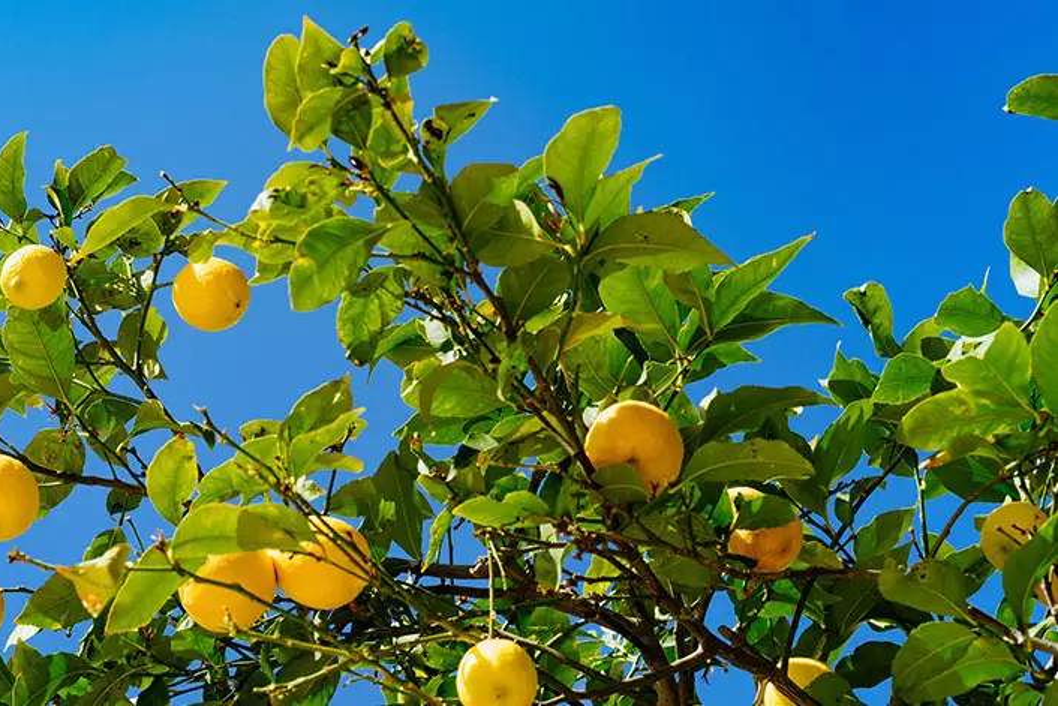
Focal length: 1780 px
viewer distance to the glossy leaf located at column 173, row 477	1.27 metres
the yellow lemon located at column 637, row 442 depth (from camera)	1.20 metres
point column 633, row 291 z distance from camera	1.31 metres
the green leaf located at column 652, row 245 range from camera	1.16 metres
